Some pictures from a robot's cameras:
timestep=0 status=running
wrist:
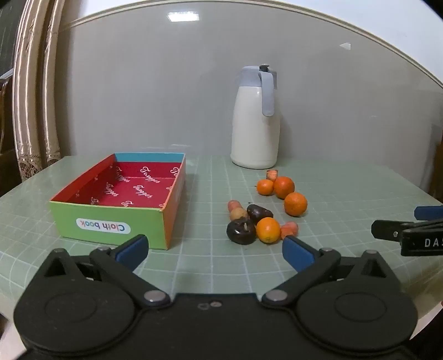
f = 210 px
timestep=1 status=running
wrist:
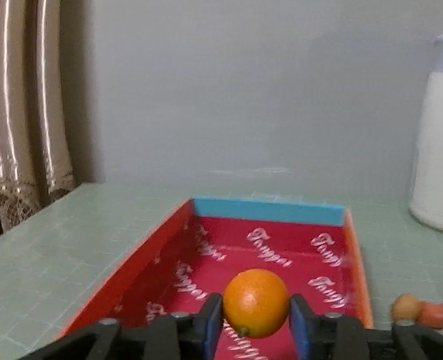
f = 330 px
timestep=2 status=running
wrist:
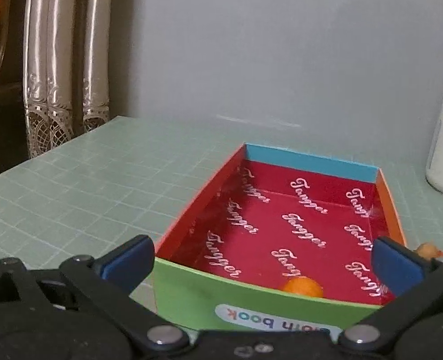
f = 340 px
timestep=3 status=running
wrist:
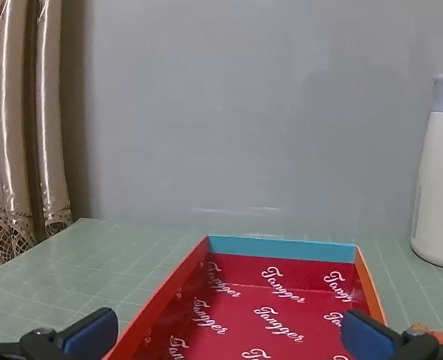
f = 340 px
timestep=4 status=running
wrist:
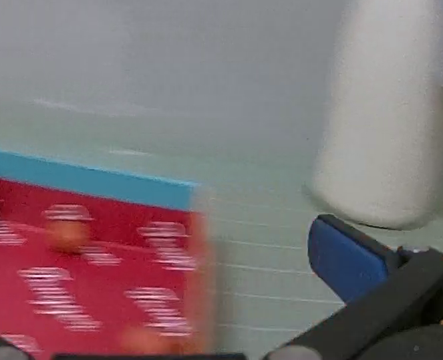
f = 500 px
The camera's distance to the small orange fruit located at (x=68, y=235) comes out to 323 millimetres.
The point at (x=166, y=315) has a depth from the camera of 287 millimetres.
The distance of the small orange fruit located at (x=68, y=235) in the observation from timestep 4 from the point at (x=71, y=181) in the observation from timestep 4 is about 39 millimetres.
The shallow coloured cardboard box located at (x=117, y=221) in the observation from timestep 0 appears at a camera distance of 216 millimetres.
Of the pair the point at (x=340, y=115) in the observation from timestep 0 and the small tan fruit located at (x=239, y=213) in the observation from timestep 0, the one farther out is the point at (x=340, y=115) in the observation from timestep 0.
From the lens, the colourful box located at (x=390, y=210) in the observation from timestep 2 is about 278 millimetres away.
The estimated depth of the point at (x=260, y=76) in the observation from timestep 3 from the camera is 573 millimetres.
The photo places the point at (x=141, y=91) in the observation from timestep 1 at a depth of 612 millimetres.
